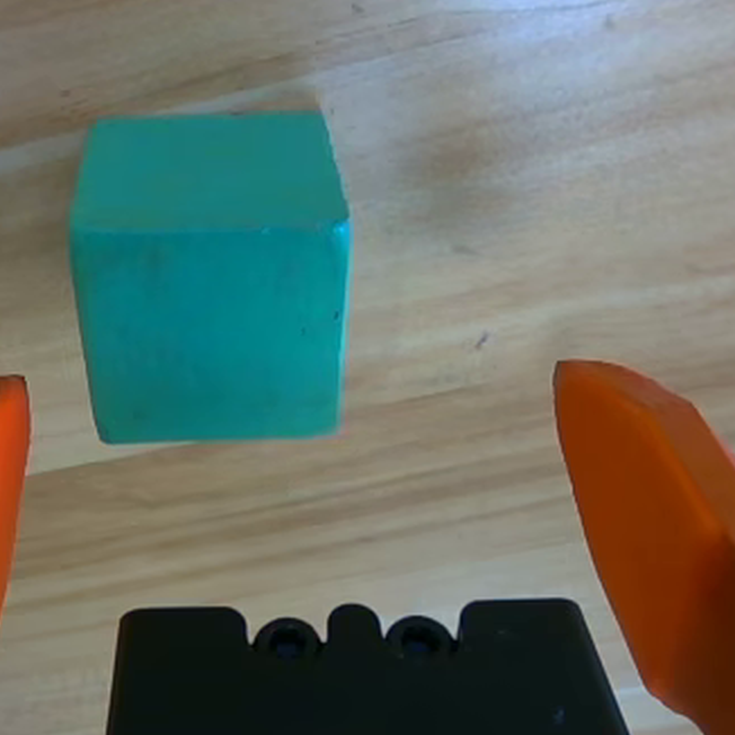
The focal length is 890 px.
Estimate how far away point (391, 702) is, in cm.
6.9
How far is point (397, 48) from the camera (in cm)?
14.9
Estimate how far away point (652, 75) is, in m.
0.154
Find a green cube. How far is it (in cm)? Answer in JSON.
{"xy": [208, 276], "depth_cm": 12.7}
